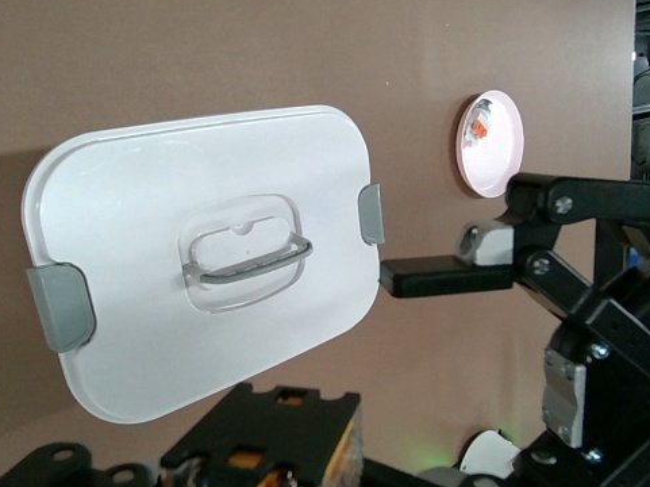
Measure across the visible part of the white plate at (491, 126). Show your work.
True span ≈ 18.2 cm
Edges: (490, 91), (490, 196)
Span in pixels = 196 - 91 = 105 px
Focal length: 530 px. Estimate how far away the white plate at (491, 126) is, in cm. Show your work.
Distance from the camera = focal length * true span / span in pixels = 530 * 18.2 / 105 = 91.9 cm
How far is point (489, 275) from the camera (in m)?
0.191
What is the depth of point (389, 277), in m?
0.200
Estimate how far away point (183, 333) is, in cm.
44.2
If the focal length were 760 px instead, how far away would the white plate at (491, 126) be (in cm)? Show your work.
Distance from the camera = focal length * true span / span in pixels = 760 * 18.2 / 105 = 131.7 cm
